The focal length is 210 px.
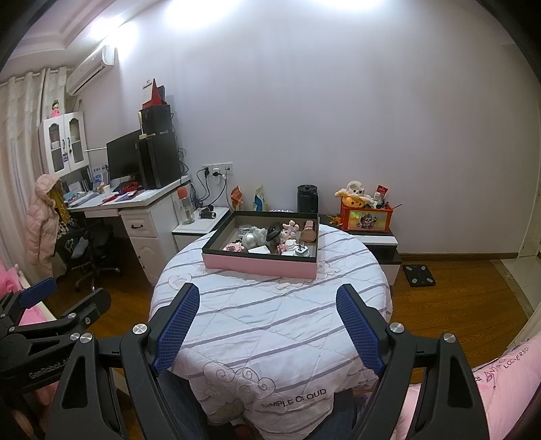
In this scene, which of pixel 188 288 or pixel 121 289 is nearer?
pixel 188 288

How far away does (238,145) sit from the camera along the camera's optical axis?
54.48 inches

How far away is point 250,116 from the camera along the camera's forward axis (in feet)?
4.159

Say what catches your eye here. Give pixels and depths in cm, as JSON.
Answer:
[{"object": "desk", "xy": [271, 322], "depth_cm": 36.6}]

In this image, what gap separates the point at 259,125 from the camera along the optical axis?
4.222 feet

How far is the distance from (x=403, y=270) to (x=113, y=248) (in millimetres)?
2548

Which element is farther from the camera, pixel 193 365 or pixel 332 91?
pixel 332 91

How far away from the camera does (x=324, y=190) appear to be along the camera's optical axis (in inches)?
55.60

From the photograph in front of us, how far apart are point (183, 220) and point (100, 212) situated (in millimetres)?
700

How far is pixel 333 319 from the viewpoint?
35.4cm

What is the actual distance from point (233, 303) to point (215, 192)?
129.0 centimetres

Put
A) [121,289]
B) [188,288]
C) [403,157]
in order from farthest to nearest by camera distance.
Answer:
[121,289] > [403,157] > [188,288]

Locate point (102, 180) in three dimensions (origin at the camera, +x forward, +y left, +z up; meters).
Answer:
(1.682, 1.764, 0.553)

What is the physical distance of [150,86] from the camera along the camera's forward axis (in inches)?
39.57

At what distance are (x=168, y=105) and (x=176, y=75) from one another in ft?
0.972

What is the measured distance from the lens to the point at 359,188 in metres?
1.129

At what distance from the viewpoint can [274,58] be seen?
3.393 ft

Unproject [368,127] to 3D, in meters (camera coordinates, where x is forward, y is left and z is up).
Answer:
(1.140, -0.672, 0.695)
